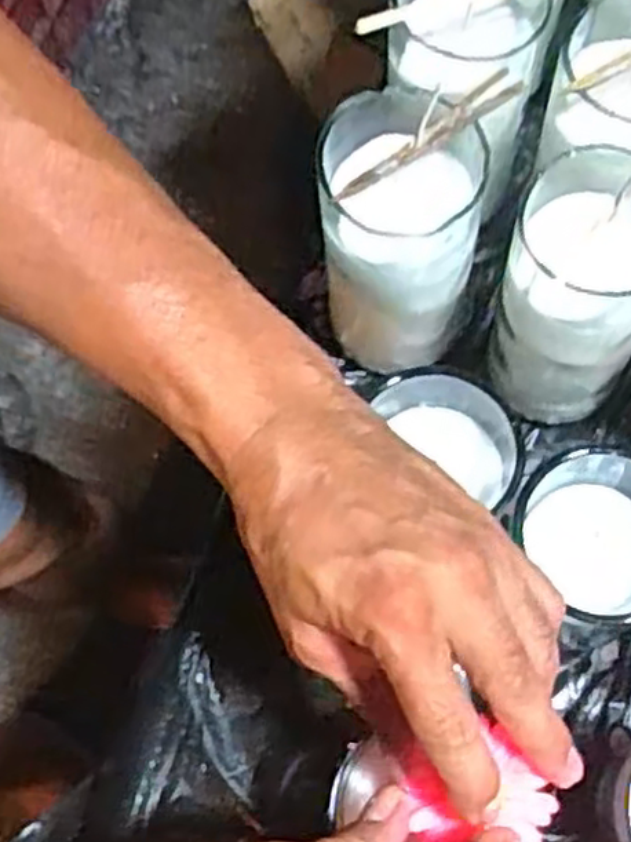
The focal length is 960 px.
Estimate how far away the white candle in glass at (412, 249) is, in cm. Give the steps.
Endpoints: (391, 89), (391, 374)
True span ≈ 12.5 cm
Span in pixels = 374 − 89 = 285 px
Depth = focal length × true span ÷ span in pixels = 960 × 12.5 ÷ 285 = 42.1 cm
